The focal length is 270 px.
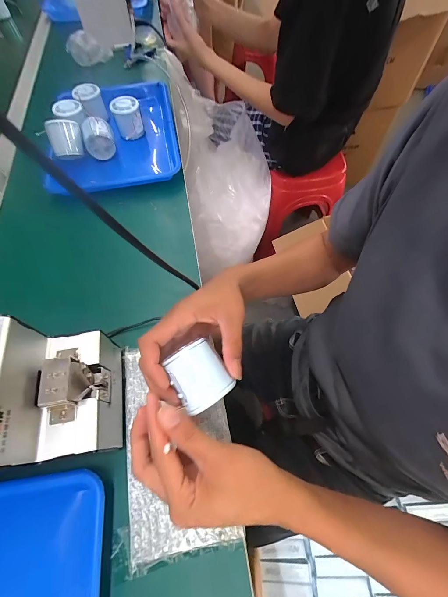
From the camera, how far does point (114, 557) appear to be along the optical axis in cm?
28.0

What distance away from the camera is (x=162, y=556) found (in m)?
0.277

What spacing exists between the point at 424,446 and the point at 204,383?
0.702 feet

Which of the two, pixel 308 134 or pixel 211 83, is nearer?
pixel 308 134

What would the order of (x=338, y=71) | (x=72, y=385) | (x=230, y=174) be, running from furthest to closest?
1. (x=230, y=174)
2. (x=338, y=71)
3. (x=72, y=385)

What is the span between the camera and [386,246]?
0.270 m

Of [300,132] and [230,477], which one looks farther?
[300,132]

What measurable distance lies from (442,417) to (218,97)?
1.537 meters

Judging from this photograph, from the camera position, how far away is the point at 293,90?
592 mm

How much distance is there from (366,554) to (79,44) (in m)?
1.053

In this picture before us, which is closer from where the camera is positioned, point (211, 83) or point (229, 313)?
point (229, 313)

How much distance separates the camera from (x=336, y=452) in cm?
44.6

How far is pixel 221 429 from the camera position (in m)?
0.328

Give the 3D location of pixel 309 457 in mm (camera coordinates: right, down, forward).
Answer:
(148, 275, 468)

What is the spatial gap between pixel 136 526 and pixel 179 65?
107.4 centimetres

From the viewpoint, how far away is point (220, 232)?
80.1 cm

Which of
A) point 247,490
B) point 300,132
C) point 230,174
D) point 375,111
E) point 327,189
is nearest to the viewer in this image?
point 247,490

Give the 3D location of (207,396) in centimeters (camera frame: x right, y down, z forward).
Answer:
(-1.6, 9.2, 25.3)

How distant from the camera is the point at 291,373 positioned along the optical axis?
520 mm

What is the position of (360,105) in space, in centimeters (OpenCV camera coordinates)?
(35.3, -49.7, 69.9)

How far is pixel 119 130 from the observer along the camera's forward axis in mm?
586

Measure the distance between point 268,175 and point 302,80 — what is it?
0.808 feet

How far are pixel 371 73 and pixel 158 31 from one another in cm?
65.8
